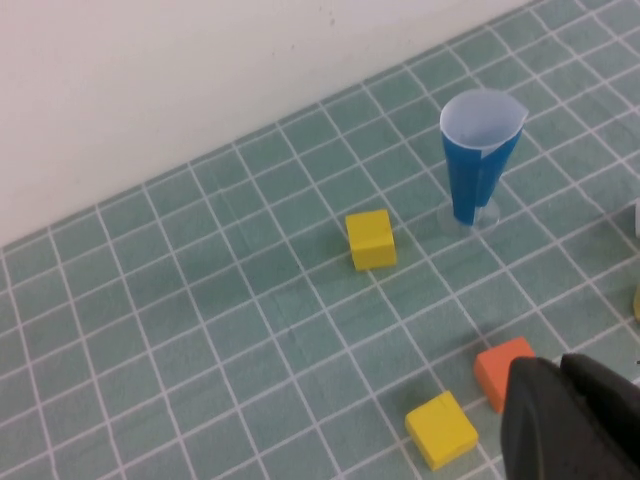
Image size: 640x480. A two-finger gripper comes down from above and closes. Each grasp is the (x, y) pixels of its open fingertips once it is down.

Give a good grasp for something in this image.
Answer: [[339, 252], [405, 242]]

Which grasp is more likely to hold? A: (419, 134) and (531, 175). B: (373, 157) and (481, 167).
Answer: A

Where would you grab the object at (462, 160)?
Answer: [[424, 142], [537, 148]]

